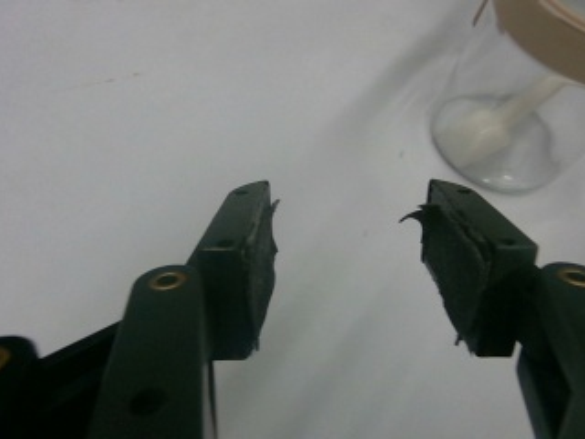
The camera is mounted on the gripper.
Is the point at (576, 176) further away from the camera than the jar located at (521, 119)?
yep
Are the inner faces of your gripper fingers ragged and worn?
Yes, the inner faces of both fingers look torn and frayed.
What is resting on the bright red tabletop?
The surface is white, not red; a clear container is on it
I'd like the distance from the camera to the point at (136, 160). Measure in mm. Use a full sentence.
The distance between the lens and the point at (136, 160) is 205 millimeters.
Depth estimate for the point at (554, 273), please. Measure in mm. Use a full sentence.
The picture puts the point at (554, 273) at a depth of 70 millimeters.
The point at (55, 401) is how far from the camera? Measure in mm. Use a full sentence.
Measured from the camera, the point at (55, 401) is 64 millimeters away.
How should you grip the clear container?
Gently, by its sides, keeping it steady
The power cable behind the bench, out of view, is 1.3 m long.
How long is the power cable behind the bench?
The power cable behind the bench is 1.3 m long.
